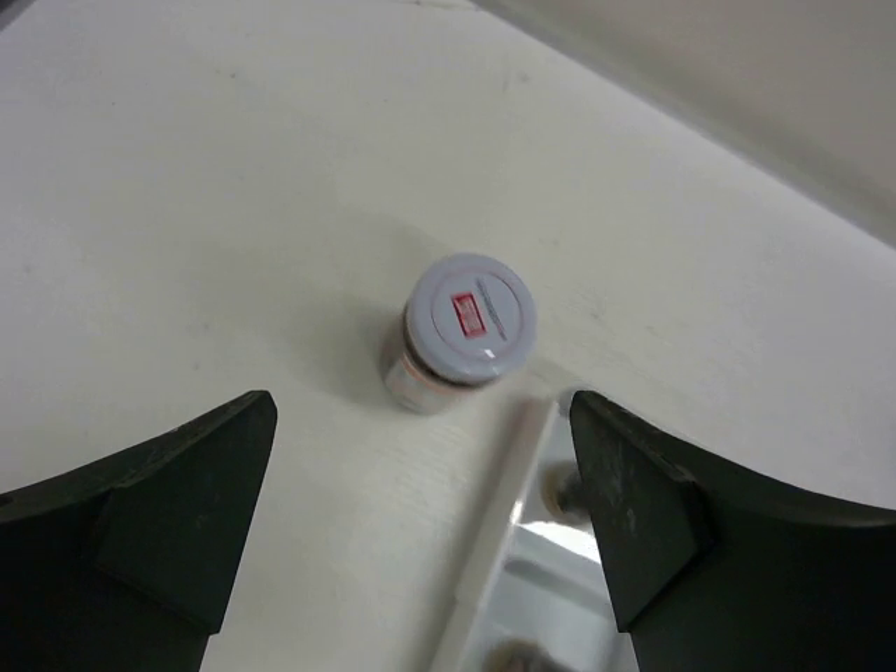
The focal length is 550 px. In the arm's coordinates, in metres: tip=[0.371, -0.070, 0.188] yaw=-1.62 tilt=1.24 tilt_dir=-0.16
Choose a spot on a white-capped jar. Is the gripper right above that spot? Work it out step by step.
White-capped jar: at (465, 328)
Going straight down, the gripper lands at: (338, 473)
Offset right in the picture: about 0.041 m
Offset up in the picture: about 0.055 m
Picture right, in the arm's axes = (cos(yaw), sin(yaw)) = (cos(-1.62), sin(-1.62)) = (-0.049, -0.999)
Picture up, in the arm's axes = (-sin(yaw), cos(yaw)) = (0.999, -0.049)
Move = offset right * picture right + offset up * picture up = 0.041 * (-0.049, -0.999) + 0.055 * (0.999, -0.049) = (0.053, -0.044) m
Goal = tip + move = (0.371, -0.070) + (0.053, -0.044) = (0.424, -0.114) m
Length of the move = sqrt(0.053^2 + (-0.044)^2) = 0.069 m
Lined up (within 0.02 m)? 0.069 >= 0.02, so no
